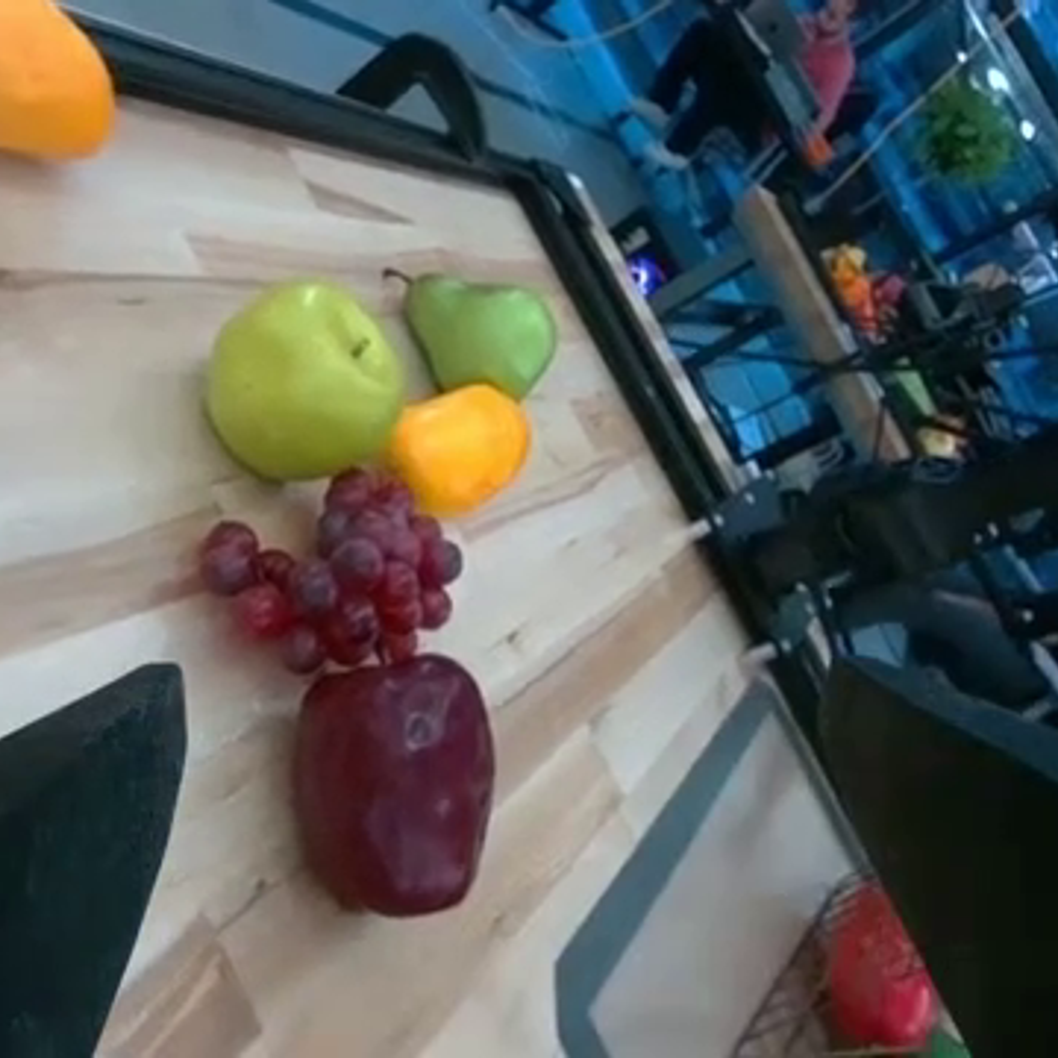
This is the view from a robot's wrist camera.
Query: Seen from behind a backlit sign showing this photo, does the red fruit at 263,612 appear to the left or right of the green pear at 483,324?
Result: Right.
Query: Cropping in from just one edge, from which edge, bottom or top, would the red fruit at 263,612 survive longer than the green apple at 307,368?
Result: Top.
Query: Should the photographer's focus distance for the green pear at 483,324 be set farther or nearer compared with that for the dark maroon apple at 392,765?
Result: Farther.
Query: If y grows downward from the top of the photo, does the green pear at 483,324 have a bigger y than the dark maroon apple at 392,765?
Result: No.
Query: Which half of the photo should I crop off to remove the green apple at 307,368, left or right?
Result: Left.
